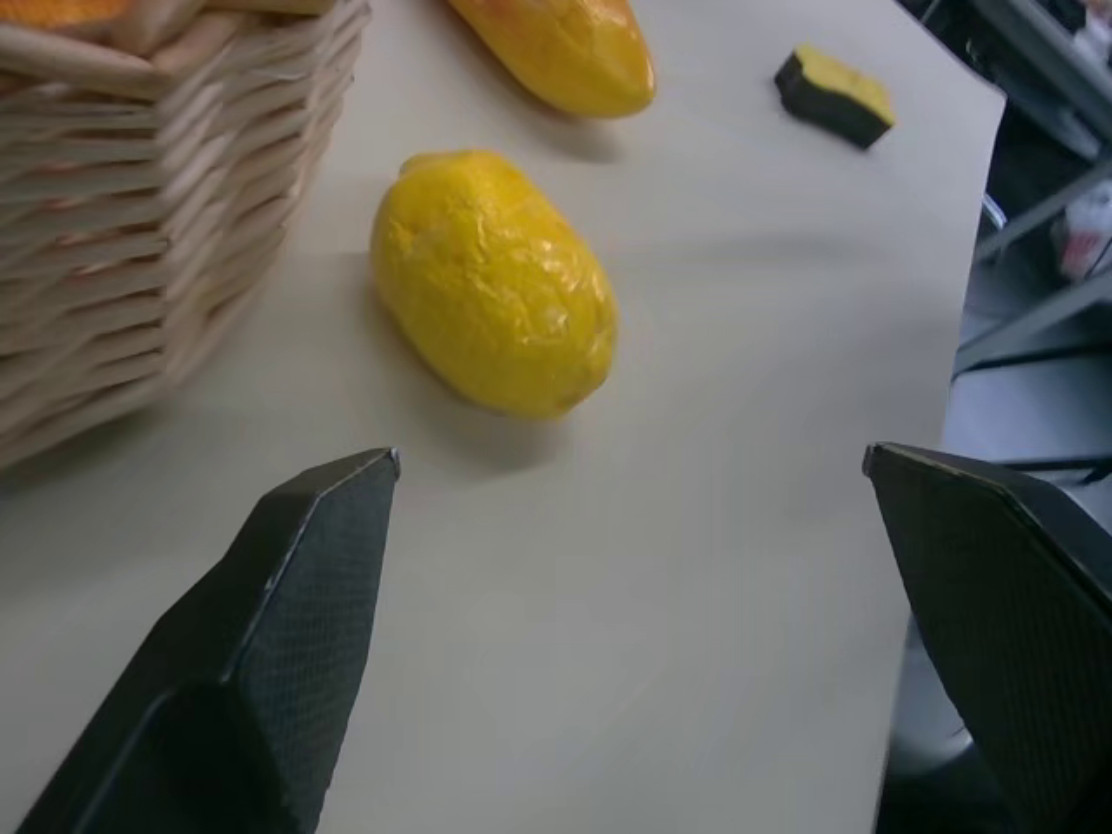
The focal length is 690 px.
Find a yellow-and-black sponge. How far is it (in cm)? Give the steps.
Position in the image: (824, 91)
Edge pixels: (780, 68), (890, 127)
Size in pixels = √((890 - 780)² + (127 - 68)²) = 125 px
True size ≈ 7.7 cm
Depth = focal length × true size / size in pixels = 690 × 7.7 / 125 = 42.5 cm
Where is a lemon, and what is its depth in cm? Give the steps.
Position in the image: (489, 282)
Edge pixels: (399, 178), (586, 397)
Size in pixels = √((586 - 399)² + (397 - 178)²) = 288 px
True size ≈ 7.4 cm
Depth = focal length × true size / size in pixels = 690 × 7.4 / 288 = 17.7 cm
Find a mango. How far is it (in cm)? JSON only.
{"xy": [577, 52], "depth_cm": 24.8}
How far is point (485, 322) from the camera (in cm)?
16.5
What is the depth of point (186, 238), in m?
0.119
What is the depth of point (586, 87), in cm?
25.2
